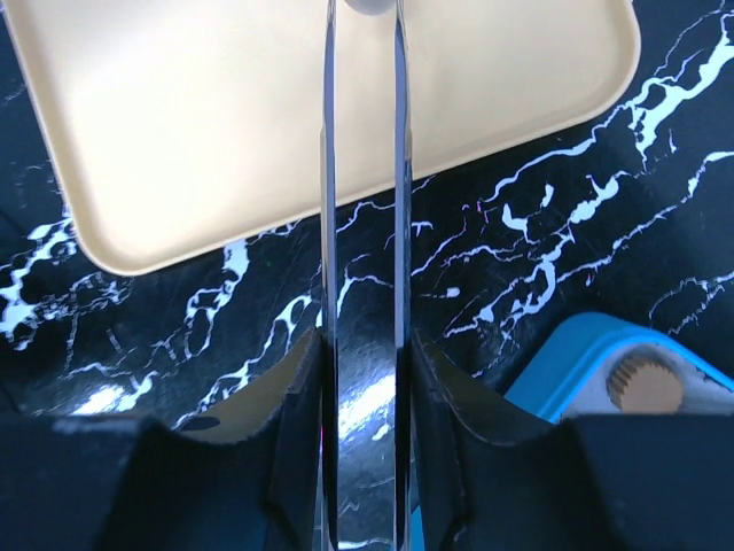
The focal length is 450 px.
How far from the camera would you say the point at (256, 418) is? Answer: 77mm.
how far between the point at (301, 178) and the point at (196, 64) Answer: 88mm.
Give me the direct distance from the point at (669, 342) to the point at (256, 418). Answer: 160mm.
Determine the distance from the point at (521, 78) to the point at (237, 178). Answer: 157mm.
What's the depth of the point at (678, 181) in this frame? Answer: 217mm.
